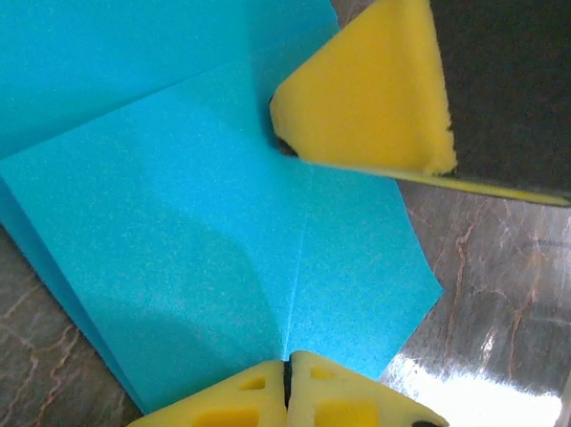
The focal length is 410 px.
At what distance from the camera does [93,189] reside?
0.068 meters

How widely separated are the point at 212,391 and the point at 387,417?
1.23 inches

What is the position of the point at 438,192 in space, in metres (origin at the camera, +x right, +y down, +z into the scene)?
(0.055, -0.008, 0.147)

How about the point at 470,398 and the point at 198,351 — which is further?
the point at 470,398

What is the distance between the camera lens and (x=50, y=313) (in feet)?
0.216

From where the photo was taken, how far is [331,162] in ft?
0.276

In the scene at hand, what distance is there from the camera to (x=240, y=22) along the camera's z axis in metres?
0.092

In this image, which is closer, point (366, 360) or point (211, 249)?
point (211, 249)

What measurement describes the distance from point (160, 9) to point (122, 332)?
0.197ft

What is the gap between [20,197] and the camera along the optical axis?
0.062 m

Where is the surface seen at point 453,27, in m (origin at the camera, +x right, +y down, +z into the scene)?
(0.028, -0.031, 0.068)

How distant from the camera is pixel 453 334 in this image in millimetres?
152

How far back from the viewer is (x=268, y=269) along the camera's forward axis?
9.3 centimetres

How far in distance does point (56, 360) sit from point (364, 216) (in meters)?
0.081

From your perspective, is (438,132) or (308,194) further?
(308,194)

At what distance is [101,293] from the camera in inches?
2.72

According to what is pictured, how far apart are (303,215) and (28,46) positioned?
6.3cm

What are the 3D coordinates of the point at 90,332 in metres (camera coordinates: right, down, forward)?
(-0.033, 0.020, 0.069)

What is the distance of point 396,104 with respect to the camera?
0.240 feet

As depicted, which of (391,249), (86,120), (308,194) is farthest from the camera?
(391,249)

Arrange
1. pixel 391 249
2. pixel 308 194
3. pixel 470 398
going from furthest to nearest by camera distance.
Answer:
pixel 470 398, pixel 391 249, pixel 308 194

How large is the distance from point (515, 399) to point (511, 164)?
0.554 ft

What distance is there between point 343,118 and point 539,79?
0.109 ft
